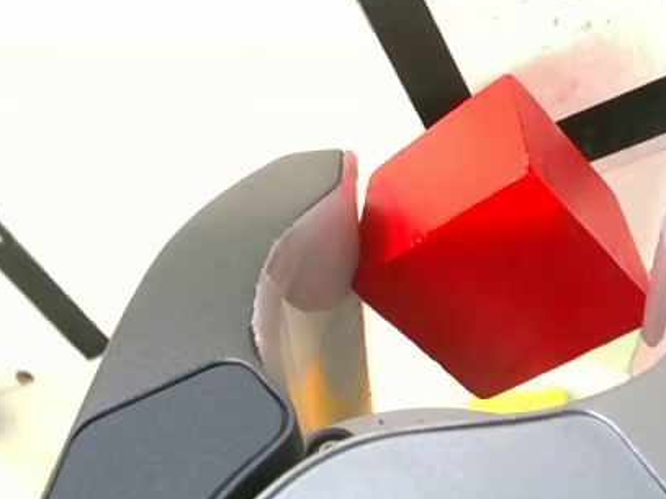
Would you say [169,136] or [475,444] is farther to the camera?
[169,136]

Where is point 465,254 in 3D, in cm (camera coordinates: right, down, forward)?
(2.3, 0.1, 11.1)

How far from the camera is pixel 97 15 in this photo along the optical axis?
7.99 inches

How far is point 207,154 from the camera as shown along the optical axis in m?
0.23

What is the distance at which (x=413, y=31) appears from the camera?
189mm

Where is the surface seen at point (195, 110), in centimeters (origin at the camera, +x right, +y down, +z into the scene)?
(-4.7, -4.7, 21.7)

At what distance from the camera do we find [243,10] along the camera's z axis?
0.19m

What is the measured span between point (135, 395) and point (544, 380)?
22.0 centimetres

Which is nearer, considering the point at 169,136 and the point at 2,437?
the point at 169,136

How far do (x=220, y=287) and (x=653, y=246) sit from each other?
18.2cm

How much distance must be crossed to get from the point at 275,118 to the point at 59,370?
0.575ft

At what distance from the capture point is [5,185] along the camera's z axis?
24.9 centimetres

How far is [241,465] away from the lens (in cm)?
6.5

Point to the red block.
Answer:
(503, 242)

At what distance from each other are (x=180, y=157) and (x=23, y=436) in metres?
0.20

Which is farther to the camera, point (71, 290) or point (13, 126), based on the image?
point (71, 290)

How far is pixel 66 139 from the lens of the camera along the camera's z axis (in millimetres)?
232

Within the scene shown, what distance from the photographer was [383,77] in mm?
199
